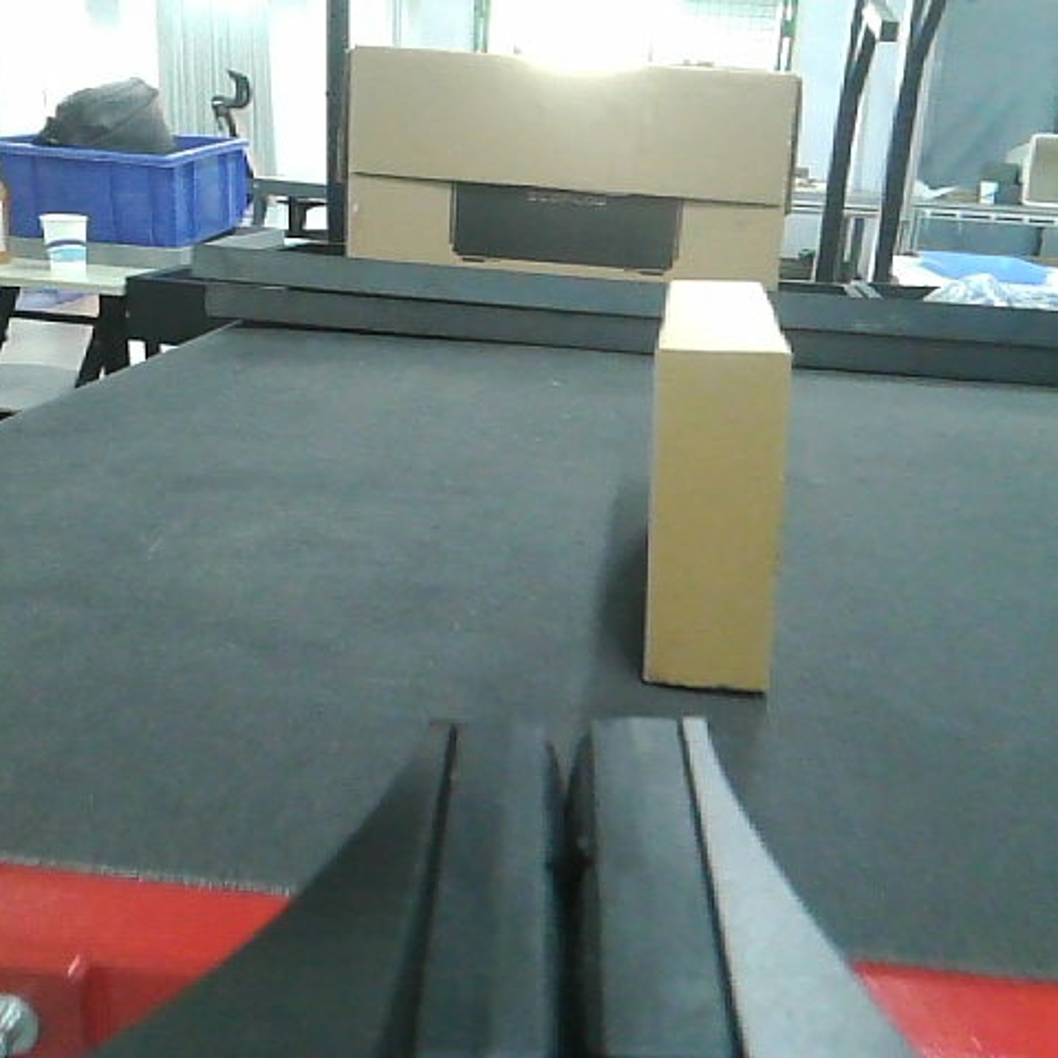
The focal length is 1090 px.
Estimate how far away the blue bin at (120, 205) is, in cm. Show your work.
Real size ≈ 14.3 cm
Edge pixels: (120, 241), (121, 152)
Size in pixels = √((121 - 120)² + (241 - 152)²) = 89 px
Distance = focal length · real size / size in pixels = 1090 · 14.3 / 89 = 175.1 cm
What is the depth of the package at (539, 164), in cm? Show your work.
Real size ≈ 45.7 cm
Edge pixels: (348, 152), (787, 181)
Size in pixels = √((787 - 348)² + (181 - 152)²) = 440 px
Distance = focal length · real size / size in pixels = 1090 · 45.7 / 440 = 113.2 cm
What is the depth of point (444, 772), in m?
0.102
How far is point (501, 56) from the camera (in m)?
1.111
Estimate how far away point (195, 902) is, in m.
0.300
